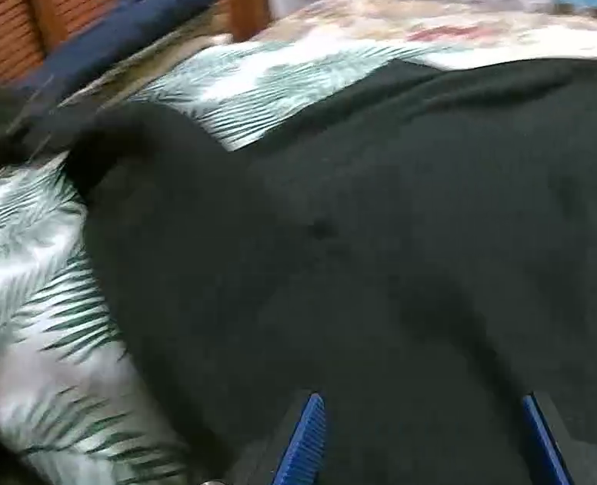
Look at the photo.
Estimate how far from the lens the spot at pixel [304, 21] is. about 151.8 centimeters
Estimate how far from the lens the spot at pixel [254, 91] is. about 49.1 centimeters
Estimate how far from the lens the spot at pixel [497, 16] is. about 137.9 centimeters
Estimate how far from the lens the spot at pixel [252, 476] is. about 8.2 centimeters
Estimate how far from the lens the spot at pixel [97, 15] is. about 106.4 centimeters
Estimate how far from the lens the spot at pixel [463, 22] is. about 134.6 centimeters
